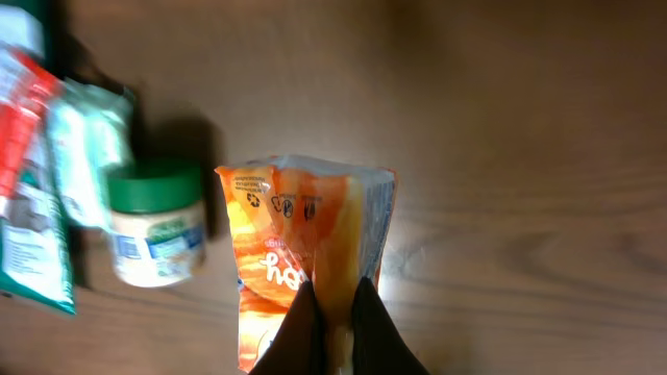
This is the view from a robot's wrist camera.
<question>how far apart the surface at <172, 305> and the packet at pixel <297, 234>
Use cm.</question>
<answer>29.5 cm</answer>
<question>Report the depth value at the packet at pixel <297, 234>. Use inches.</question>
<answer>3.6 in</answer>
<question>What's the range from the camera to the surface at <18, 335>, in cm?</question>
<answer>36.6 cm</answer>
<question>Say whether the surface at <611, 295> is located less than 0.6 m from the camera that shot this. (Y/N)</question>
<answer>Y</answer>
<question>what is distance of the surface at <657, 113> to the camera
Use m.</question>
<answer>0.223 m</answer>
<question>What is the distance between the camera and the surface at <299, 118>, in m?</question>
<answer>0.256 m</answer>
